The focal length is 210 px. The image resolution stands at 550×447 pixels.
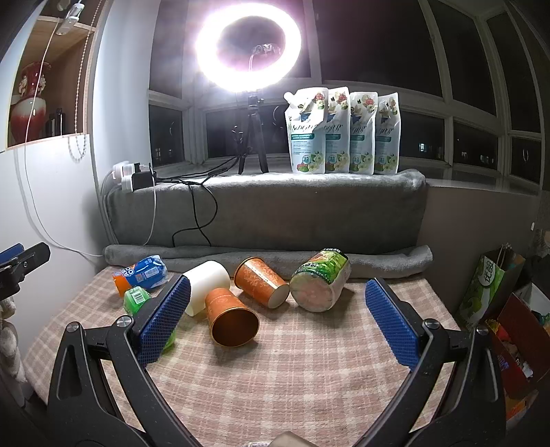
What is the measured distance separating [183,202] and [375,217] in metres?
0.414

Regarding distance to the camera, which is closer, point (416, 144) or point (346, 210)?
point (346, 210)

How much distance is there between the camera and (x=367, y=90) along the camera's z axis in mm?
935

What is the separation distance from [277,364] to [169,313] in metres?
0.219

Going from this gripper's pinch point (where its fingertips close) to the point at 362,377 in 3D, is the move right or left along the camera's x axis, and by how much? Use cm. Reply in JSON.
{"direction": "right", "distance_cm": 10.8}

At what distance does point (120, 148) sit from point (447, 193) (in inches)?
37.79

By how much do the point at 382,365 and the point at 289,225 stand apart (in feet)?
1.022

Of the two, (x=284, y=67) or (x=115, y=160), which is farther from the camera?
(x=115, y=160)

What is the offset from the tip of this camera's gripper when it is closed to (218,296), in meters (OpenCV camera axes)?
(-0.088, 0.083, 0.166)

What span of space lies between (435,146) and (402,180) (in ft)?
3.378

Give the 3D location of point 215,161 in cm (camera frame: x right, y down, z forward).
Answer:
(-35.1, -32.4, 116.5)

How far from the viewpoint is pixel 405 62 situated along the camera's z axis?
84.3 centimetres

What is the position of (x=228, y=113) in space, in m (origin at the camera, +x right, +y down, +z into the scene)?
(-0.276, -0.599, 1.101)

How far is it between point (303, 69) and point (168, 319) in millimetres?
1224

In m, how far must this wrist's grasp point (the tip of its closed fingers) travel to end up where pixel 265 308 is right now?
0.248

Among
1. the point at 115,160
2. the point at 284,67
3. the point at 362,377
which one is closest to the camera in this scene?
the point at 362,377

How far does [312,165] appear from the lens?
49.6cm

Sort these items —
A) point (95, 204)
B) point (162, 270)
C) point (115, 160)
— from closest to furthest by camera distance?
point (162, 270), point (95, 204), point (115, 160)

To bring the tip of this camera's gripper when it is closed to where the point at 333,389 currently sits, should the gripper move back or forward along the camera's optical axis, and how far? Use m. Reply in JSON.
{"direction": "forward", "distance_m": 0.056}

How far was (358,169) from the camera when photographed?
500 mm

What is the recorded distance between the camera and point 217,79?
432 mm

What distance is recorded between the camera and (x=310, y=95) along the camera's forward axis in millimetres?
445

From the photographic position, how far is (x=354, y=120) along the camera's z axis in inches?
18.50

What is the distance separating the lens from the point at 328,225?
42.3cm

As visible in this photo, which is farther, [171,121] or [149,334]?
[171,121]

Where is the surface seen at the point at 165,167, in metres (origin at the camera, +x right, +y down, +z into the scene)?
(-0.516, -0.231, 0.871)

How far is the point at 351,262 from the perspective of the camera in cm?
38.3
